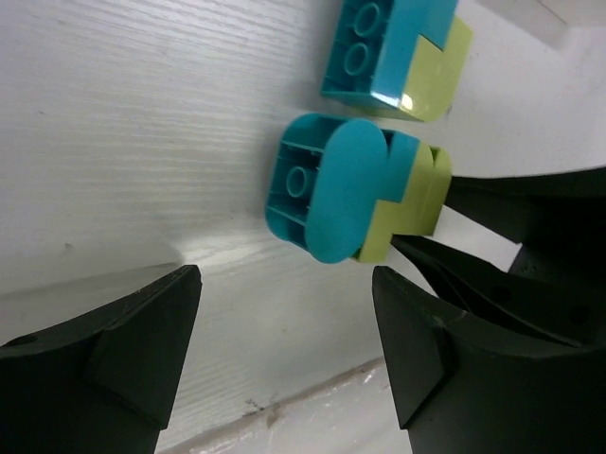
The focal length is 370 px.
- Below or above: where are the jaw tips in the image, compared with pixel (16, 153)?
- The jaw tips appear below pixel (16, 153) in the image.
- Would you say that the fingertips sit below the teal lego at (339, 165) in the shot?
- Yes.
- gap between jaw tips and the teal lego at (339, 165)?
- The gap is 0.048 metres.
